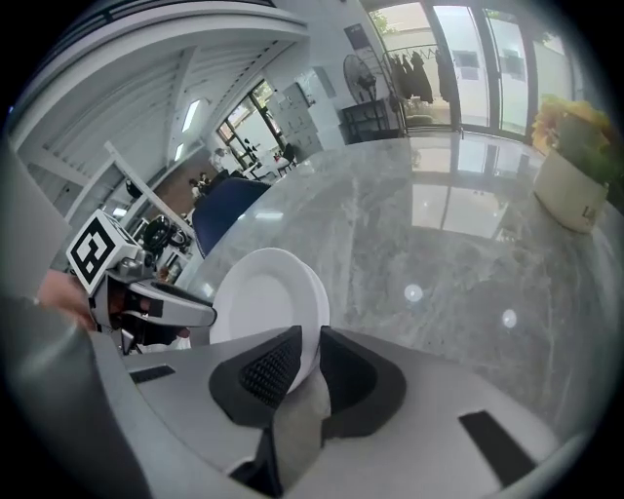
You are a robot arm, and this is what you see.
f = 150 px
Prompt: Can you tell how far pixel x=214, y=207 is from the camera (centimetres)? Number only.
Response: 53.9

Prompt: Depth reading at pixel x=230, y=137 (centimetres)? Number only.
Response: 356.5

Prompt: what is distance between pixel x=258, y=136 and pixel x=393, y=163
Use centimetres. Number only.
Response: 466.9

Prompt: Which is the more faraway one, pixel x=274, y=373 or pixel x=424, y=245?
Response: pixel x=424, y=245

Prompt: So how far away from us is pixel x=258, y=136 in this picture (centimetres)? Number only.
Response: 333.0

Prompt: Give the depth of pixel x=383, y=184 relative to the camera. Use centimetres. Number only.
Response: 21.6

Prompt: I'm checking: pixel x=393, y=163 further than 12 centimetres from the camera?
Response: Yes

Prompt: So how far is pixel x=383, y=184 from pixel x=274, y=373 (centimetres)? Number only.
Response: 27.5

